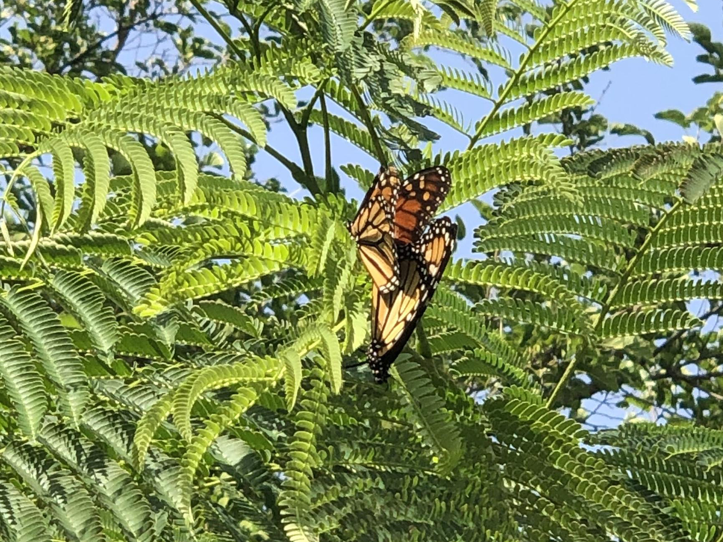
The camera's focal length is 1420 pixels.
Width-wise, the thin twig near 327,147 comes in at 0.3 centimetres.
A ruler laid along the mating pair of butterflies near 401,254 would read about 9.0 centimetres.
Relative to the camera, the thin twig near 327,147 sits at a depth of 71.4 centimetres.
